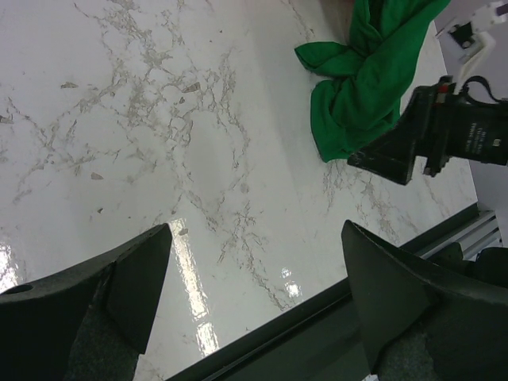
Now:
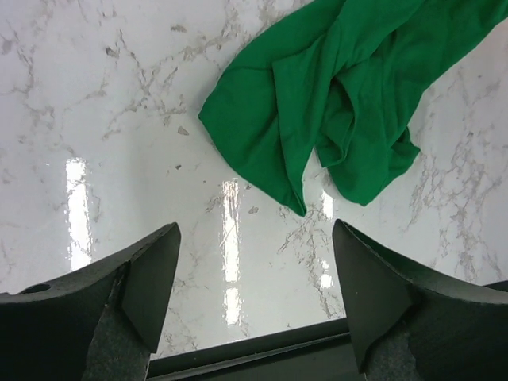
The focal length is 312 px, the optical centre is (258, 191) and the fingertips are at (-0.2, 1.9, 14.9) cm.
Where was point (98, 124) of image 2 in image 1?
[6, 190]
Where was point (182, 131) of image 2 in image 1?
[95, 176]
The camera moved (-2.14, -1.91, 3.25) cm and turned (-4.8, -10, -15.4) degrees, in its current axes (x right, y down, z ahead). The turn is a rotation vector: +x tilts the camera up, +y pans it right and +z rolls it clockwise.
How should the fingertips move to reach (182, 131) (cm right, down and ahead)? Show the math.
Match in image 1: (95, 176)
Lens distortion: small
Without the rotation = (95, 176) rotated by (4.8, 10, 15.4) degrees = (169, 118)
Disparity in x = 169 - 182 = -13 px
Pixels from centre = 169 - 258 = -89 px
Depth = (focal length * move right - pixels from centre * move ahead) / disparity = (312 * (-2.14) - (-89) * 3.25) / (-13) = (-667.68 - (-289.25)) / (-13) = -378.43 / (-13) = 29.1 cm
Right of the camera = (x - centre x) * depth / focal length = (182 - 258) * 29.1 / 312 = -7.1 cm
Down from the camera = (y - centre y) * depth / focal length = (131 - 191) * 29.1 / 312 = -5.6 cm
From the fingertips = (right, down, depth) - fingertips = (-7.1, -5.6, 29.1) - (-0.2, 1.9, 14.9) = (-6.9, -7.5, 14.2) cm
Would the fingertips close on that exact spot? no
